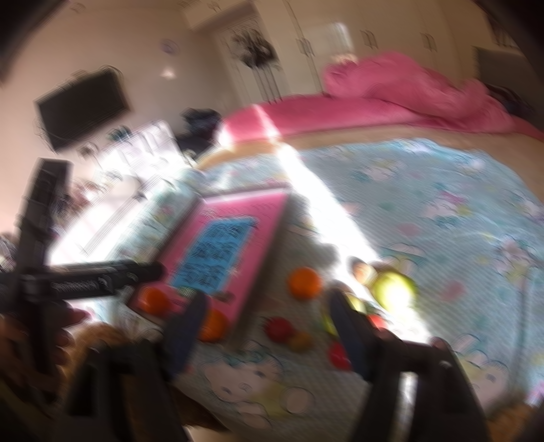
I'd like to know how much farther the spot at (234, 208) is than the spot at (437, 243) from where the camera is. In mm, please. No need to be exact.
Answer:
210 millimetres.
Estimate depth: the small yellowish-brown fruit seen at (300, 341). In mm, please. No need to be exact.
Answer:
188 millimetres.
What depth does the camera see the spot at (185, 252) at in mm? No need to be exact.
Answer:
371 millimetres.
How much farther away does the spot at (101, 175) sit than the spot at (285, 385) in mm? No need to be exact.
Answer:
913 millimetres.
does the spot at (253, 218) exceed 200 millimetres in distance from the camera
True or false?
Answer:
True.
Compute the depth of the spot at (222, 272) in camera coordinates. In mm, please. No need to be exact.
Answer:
305 millimetres.
